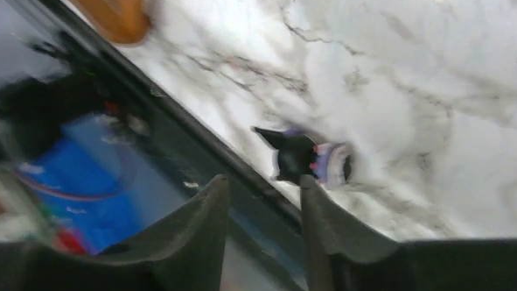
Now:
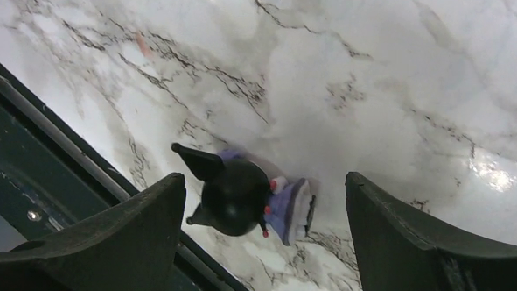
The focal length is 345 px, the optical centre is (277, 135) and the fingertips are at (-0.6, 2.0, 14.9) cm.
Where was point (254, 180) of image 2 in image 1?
[305, 147]
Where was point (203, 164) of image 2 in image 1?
[273, 139]
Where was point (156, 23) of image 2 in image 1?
[237, 49]
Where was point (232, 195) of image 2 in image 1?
[293, 159]
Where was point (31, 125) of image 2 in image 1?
[182, 125]
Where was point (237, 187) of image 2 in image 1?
[296, 153]
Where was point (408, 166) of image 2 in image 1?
[407, 127]
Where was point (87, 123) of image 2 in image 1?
[211, 119]
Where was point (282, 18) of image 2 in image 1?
[306, 36]
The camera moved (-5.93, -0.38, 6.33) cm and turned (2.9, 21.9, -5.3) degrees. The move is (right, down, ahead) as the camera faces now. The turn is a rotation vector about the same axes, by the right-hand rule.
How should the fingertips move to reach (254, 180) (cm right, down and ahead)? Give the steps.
Same point in image 1: (305, 147)
Lens distortion: small
Corrected for the turn = (305, 147) rotated by (-2.9, -21.9, 5.3) degrees = (168, 162)
Shift in x = 168 - 254 = -86 px
Pixels from centre = 168 - 277 = -109 px
Depth = (focal length * move right - pixels from centre * move ahead) / shift = (345 * (-5.93) - (-109) * 6.33) / (-86) = (-2045.85 - (-689.97)) / (-86) = -1355.88 / (-86) = 15.8 cm
Right of the camera = (x - centre x) * depth / focal length = (254 - 277) * 15.8 / 345 = -1.1 cm
Down from the camera = (y - centre y) * depth / focal length = (180 - 135) * 15.8 / 345 = 2.1 cm
From the fingertips = (right, down, depth) - fingertips = (-1.1, 2.1, 15.8) - (-0.6, 2.0, 14.9) = (-0.5, 0.1, 0.9) cm
Would the fingertips close on that exact spot? maybe
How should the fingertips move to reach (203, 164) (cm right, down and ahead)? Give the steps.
Same point in image 1: (273, 139)
Lens distortion: small
Corrected for the turn = (273, 139) rotated by (-2.9, -21.9, 5.3) degrees = (132, 151)
Shift in x = 132 - 203 = -71 px
Pixels from centre = 132 - 277 = -145 px
Depth = (focal length * move right - pixels from centre * move ahead) / shift = (345 * (-5.93) - (-145) * 6.33) / (-71) = (-2045.85 - (-917.85)) / (-71) = -1128 / (-71) = 15.9 cm
Right of the camera = (x - centre x) * depth / focal length = (203 - 277) * 15.9 / 345 = -3.4 cm
Down from the camera = (y - centre y) * depth / focal length = (164 - 135) * 15.9 / 345 = 1.3 cm
From the fingertips = (right, down, depth) - fingertips = (-3.4, 1.3, 15.9) - (-0.6, 2.0, 14.9) = (-2.8, -0.7, 1.0) cm
Would the fingertips close on that exact spot? maybe
